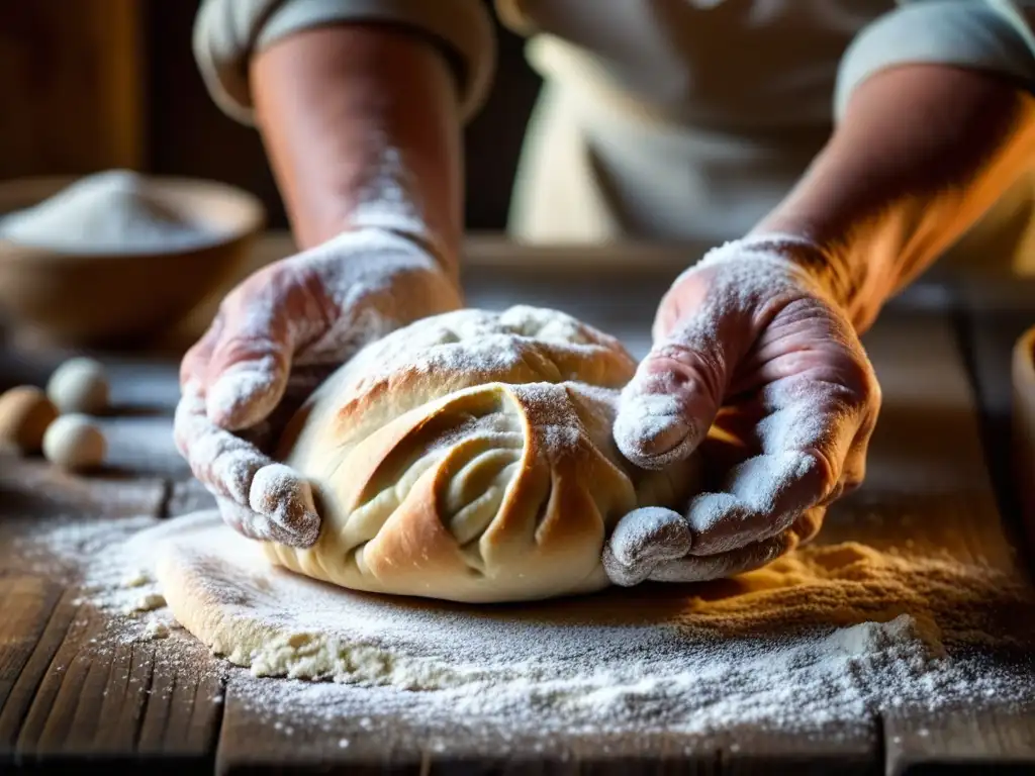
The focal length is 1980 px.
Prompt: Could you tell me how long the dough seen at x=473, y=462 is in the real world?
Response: 0.200 m

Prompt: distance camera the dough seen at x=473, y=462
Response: 0.894 m

